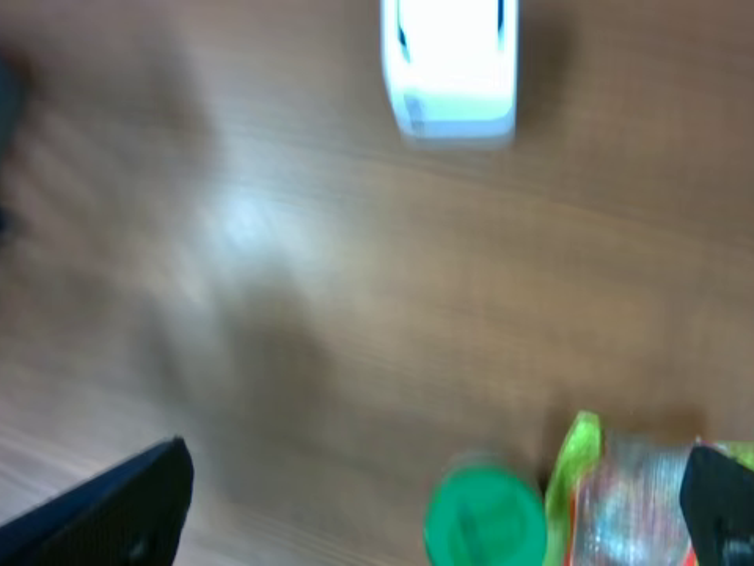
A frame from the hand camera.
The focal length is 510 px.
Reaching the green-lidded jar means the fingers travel 2 centimetres to the right, 15 centimetres down and 12 centimetres forward.
